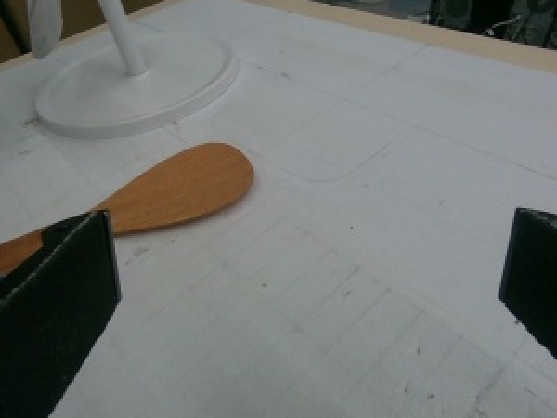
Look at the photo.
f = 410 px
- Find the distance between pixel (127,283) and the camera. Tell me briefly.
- About 0.229 m from the camera.
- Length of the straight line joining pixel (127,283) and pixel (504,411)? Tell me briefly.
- approx 0.192 m
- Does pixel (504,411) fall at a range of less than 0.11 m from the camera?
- No
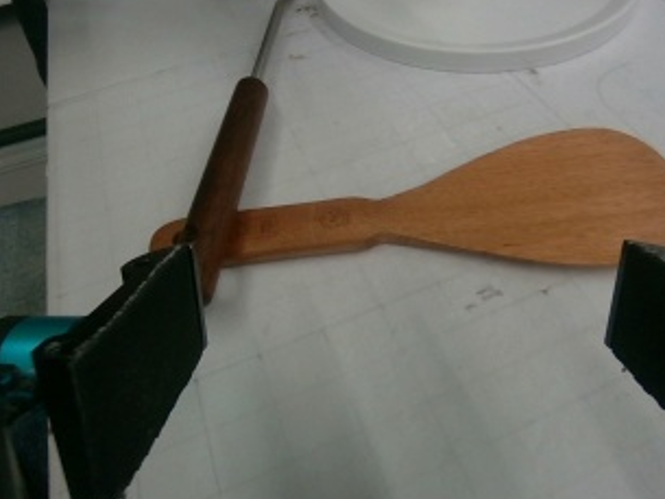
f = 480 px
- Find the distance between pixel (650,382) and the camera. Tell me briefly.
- About 0.081 m from the camera.
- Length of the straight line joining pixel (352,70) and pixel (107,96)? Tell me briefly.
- approx 0.143 m
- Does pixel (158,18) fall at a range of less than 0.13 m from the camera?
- No
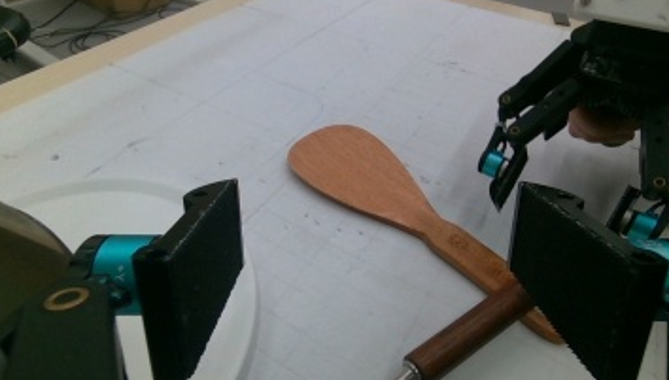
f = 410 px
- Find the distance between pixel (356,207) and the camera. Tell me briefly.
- About 0.279 m from the camera.
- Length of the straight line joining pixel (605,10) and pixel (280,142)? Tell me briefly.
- approx 0.231 m
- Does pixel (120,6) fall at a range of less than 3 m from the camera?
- Yes
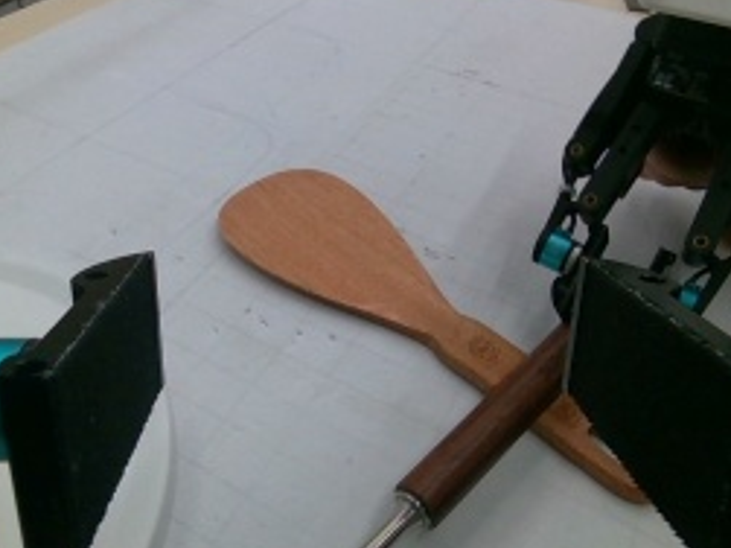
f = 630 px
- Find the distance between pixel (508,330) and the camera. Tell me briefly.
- About 0.283 m from the camera.
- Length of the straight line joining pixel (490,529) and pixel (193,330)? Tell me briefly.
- approx 0.137 m
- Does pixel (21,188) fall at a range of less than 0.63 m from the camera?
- Yes
